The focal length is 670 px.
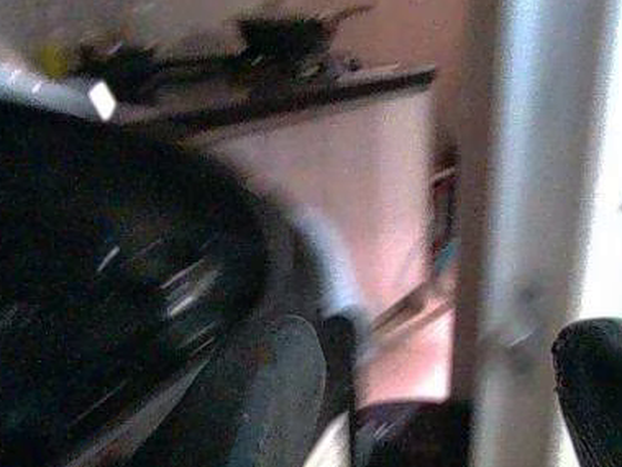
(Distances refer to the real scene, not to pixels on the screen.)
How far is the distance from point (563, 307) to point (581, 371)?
0.232 metres

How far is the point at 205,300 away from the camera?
0.843 ft

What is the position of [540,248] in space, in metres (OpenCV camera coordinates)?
(0.110, 0.007, 0.307)

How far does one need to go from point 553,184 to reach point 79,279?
0.215m

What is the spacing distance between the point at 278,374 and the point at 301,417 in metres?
0.011

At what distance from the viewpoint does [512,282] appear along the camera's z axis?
0.319m

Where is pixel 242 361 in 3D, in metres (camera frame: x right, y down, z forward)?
(-0.008, 0.016, 0.083)

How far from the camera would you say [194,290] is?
263 mm

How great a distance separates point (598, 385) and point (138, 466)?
0.196ft

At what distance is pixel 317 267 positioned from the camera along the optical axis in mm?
274

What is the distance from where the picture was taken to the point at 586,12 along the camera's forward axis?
265mm

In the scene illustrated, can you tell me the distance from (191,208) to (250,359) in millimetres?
217

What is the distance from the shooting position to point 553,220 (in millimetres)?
300

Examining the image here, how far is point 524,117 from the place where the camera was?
11.52 inches

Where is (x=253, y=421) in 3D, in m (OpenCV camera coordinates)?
(-0.006, 0.020, 0.071)

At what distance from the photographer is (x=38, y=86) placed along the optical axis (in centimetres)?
38.6

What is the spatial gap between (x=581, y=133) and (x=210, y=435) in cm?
25.6

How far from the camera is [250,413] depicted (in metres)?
0.072
